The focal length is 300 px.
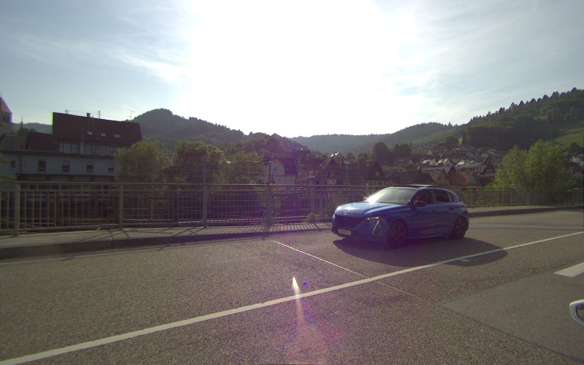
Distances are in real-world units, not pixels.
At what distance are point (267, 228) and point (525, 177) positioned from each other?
23036mm

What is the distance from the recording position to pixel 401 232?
7.34 m

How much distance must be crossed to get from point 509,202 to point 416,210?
1689 cm

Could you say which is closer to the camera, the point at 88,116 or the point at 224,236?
the point at 224,236

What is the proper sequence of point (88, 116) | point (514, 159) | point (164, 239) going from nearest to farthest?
point (164, 239)
point (514, 159)
point (88, 116)

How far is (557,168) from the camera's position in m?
24.2

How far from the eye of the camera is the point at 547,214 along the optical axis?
15866 mm

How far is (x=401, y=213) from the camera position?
7.45 meters

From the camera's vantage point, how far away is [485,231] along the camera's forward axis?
380 inches

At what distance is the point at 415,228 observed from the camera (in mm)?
7436

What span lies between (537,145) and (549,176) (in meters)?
3.44

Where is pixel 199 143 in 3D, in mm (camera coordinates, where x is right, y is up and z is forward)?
(-15070, 6378, 47609)

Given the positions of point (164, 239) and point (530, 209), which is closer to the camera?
point (164, 239)

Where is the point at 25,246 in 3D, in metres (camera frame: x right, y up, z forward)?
(-5.20, -1.15, 5.80)

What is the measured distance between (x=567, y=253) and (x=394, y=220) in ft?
12.4

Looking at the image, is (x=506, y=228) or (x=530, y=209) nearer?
(x=506, y=228)

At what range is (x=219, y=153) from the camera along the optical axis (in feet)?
157

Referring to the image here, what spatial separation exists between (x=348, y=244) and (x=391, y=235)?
1.14 metres

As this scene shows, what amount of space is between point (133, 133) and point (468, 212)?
221ft

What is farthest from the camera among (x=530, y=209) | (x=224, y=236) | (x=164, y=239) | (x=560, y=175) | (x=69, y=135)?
(x=69, y=135)

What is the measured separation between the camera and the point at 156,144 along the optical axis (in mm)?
47861

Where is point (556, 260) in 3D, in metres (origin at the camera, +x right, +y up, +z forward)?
(5.37, -1.48, 6.13)

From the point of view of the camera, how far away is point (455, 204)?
843 cm
